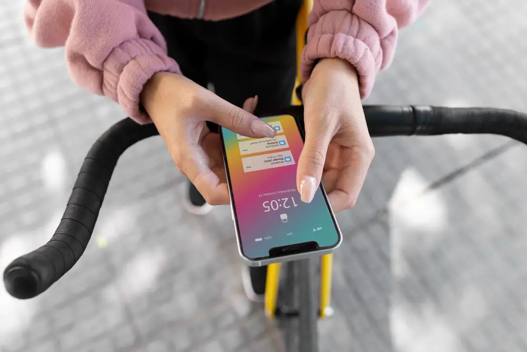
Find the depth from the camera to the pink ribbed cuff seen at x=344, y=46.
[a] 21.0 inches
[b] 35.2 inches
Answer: a
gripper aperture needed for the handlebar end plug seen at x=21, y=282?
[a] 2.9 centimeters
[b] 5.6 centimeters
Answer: a
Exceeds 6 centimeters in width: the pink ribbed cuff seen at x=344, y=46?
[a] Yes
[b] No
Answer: a
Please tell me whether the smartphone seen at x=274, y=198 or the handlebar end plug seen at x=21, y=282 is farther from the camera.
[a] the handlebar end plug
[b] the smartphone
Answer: b
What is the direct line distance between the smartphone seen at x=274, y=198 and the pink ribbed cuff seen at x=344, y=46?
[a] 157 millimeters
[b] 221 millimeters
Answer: a
